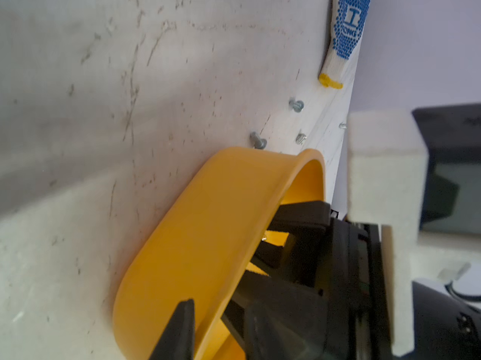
In the wrist camera view, aligning the jaws with the blue dotted glove located at (349,14) takes a move of 15 cm to the right and 11 cm up.
The gripper's remaining advance to be level with the blue dotted glove located at (349,14) is 30 cm.
